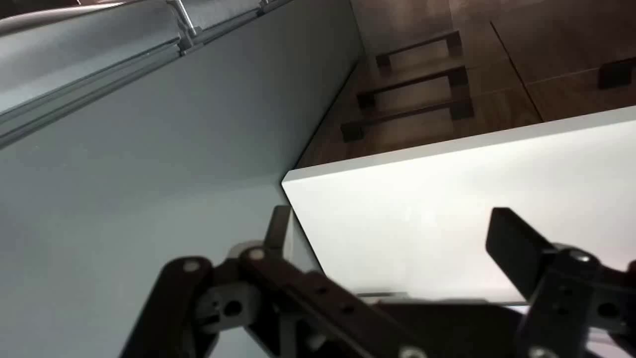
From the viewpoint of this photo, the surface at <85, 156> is 333 millimeters away.
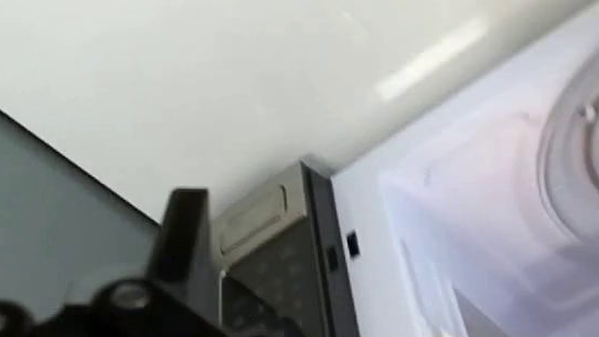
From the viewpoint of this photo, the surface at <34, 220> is 596 millimeters away.
